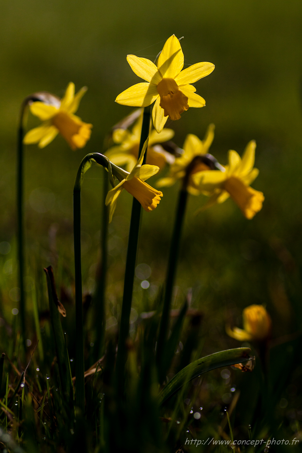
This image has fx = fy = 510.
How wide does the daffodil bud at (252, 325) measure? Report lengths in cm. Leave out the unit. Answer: 2.8
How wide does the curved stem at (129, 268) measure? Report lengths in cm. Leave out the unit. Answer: 0.4
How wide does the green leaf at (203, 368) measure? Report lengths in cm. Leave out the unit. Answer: 0.8
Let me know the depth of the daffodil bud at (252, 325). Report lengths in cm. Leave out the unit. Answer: 39.8
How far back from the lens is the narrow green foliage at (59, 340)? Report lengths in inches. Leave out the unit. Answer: 12.3
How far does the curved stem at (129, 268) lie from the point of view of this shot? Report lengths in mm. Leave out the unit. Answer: 303
